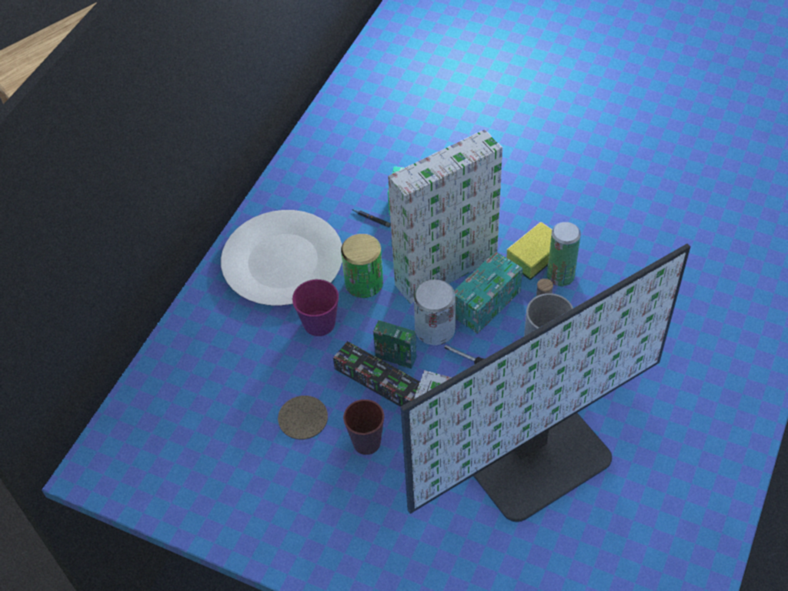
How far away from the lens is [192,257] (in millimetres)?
2321

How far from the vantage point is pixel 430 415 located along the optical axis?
1595 mm

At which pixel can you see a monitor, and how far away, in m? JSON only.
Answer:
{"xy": [539, 399], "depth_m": 1.768}

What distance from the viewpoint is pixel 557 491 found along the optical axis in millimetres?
1883

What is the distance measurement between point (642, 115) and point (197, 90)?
0.945 metres

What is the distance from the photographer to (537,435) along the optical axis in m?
1.862

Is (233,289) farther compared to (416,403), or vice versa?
(233,289)

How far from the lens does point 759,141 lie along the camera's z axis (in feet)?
7.735

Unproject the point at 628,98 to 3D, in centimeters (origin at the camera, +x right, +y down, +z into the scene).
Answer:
(50.7, -42.7, 245.0)

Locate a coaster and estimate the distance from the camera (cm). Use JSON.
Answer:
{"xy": [302, 417], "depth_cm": 199.5}

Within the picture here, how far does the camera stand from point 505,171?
7.657ft

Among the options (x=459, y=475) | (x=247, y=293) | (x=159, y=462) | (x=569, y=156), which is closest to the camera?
(x=459, y=475)

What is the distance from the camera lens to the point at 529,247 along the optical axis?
2.159m

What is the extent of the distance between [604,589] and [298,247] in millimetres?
883

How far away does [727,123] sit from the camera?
239.2cm

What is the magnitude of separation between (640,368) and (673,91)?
810 mm

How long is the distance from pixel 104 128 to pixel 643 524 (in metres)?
1.102

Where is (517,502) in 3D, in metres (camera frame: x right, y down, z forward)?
(0.205, 0.343, 1.873)

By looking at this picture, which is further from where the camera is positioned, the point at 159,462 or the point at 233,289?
the point at 233,289
